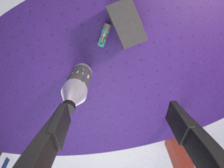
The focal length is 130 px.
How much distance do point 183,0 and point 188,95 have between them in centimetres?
37.1

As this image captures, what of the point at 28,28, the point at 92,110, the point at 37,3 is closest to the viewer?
the point at 37,3

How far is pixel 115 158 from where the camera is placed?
181.8 centimetres

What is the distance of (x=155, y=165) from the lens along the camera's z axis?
2038 millimetres

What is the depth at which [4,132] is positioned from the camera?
22.97 inches

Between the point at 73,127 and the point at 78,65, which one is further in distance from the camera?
the point at 73,127

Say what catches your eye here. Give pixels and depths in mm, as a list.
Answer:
- bottle [76,86]: 294 mm
- battery [104,35]: 361 mm
- box [126,23]: 292 mm

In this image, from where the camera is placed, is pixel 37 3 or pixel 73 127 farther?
pixel 73 127

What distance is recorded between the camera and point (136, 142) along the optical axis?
0.616 m

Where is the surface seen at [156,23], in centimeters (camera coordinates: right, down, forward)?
(14.0, -18.7, 36.8)

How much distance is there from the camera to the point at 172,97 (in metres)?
0.498

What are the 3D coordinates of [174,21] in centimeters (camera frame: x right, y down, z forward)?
(20.3, -20.2, 36.3)

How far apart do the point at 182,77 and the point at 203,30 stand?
0.196 m

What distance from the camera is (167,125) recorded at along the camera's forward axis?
0.572 meters

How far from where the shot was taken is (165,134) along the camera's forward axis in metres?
0.602

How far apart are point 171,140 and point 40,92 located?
153.0cm

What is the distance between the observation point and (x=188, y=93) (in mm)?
494

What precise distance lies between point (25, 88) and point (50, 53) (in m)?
0.197
